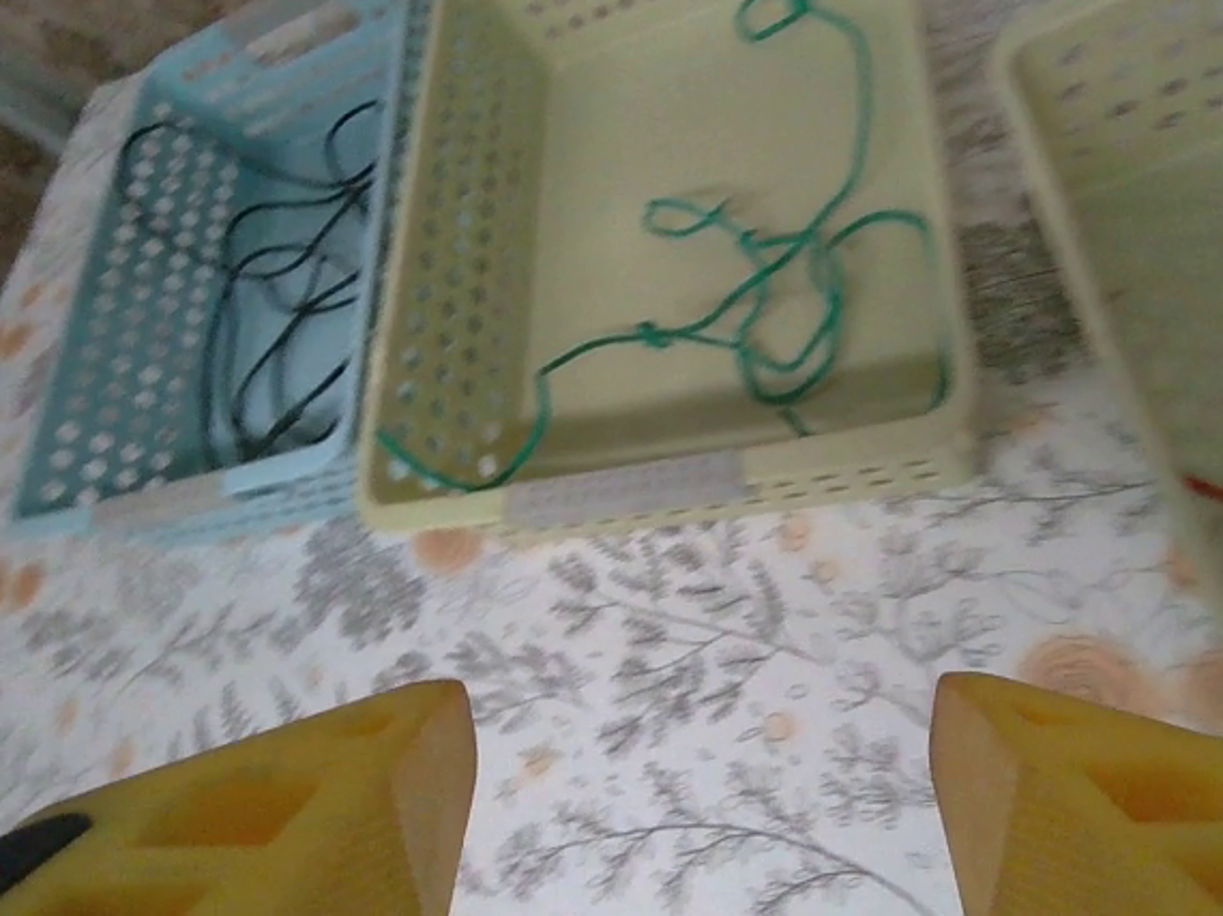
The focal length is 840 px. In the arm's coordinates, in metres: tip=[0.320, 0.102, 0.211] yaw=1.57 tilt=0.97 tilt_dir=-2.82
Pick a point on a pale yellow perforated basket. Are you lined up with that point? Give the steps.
Pale yellow perforated basket: pixel (646, 498)
Spot straight below the gripper: (972, 772)
Error right in the image ≈ -0.067 m
Error up in the image ≈ 0.072 m
Image right, in the arm's axes = (cos(yaw), sin(yaw)) = (cos(1.57), sin(1.57)) = (0.001, 1.000)
Image up, in the arm's axes = (-sin(yaw), cos(yaw)) = (-1.000, 0.001)
Move = error right · image right + error up · image up = -0.067 · (0.001, 1.000) + 0.072 · (-1.000, 0.001) = (-0.072, -0.067) m
New position = tip + move = (0.320, 0.102) + (-0.072, -0.067) = (0.248, 0.035) m
Length of the move = √((-0.072)² + (-0.067)²) = 0.098 m
Lined up (within 0.02 m)? 0.098 ≥ 0.02, so no
